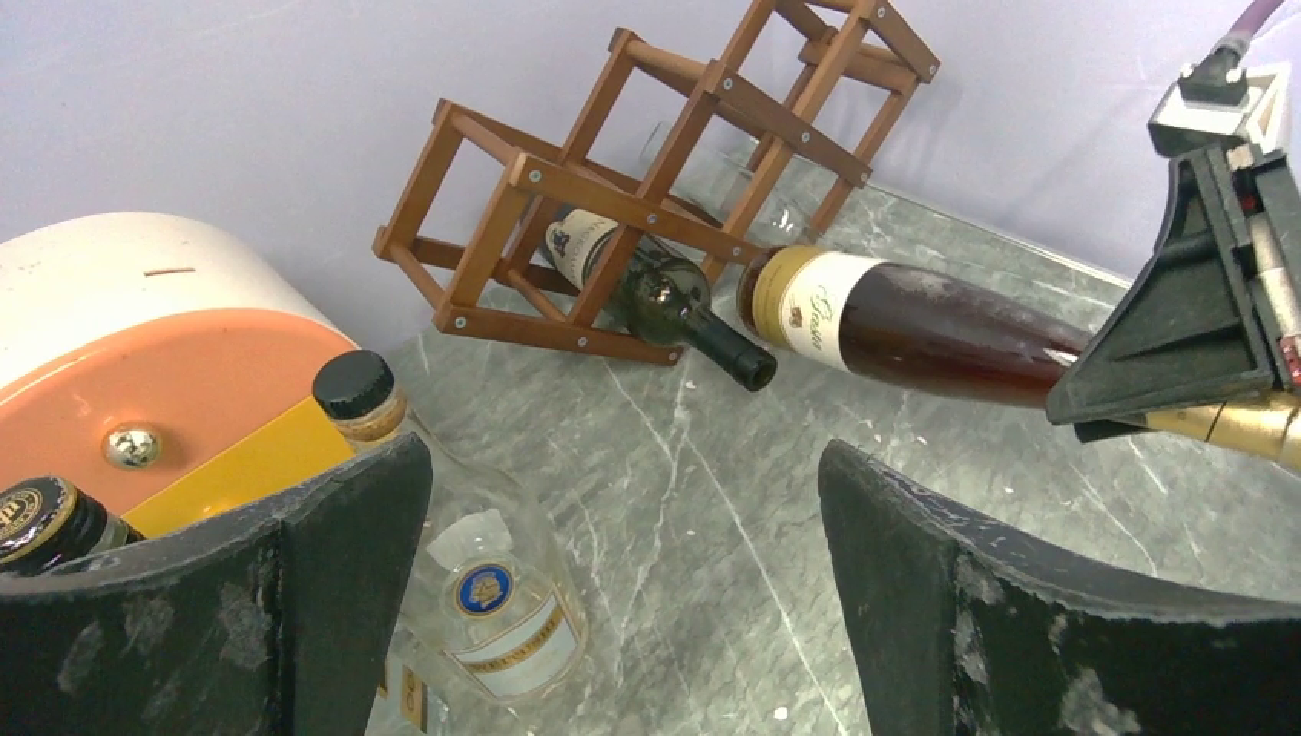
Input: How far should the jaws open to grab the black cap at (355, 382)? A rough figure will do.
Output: Approximately 1 in
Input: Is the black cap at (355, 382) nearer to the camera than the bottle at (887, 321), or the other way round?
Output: The black cap
